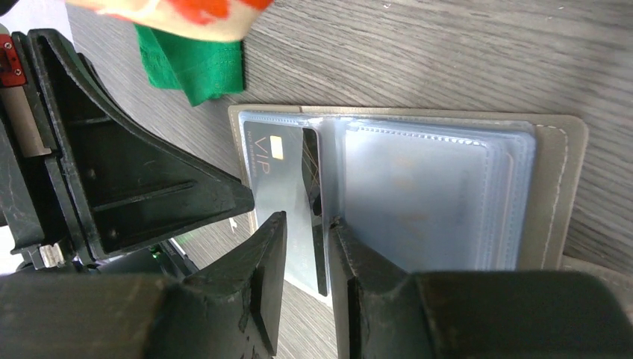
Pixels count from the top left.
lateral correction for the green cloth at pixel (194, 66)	left
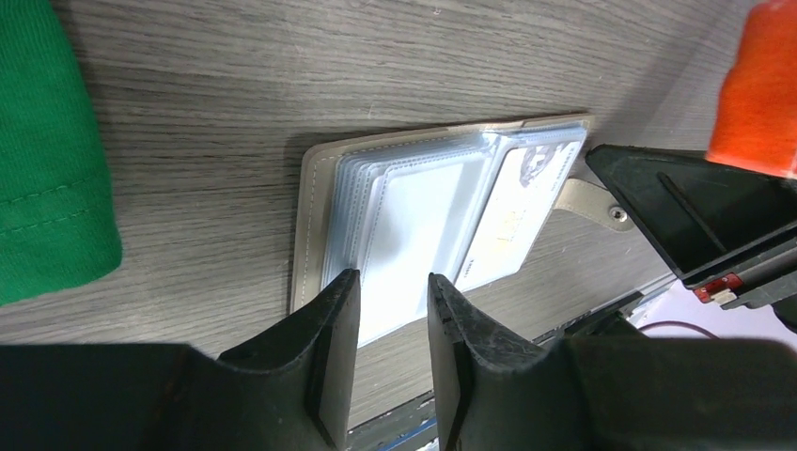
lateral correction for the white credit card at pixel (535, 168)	right
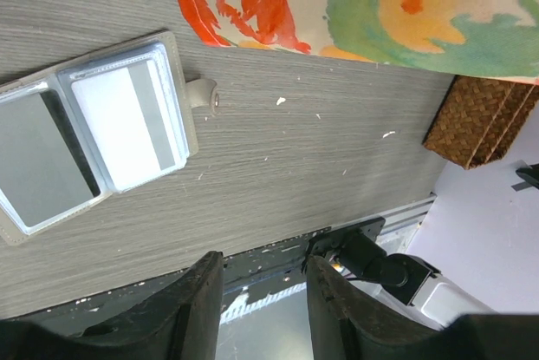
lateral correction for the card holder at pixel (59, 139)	left
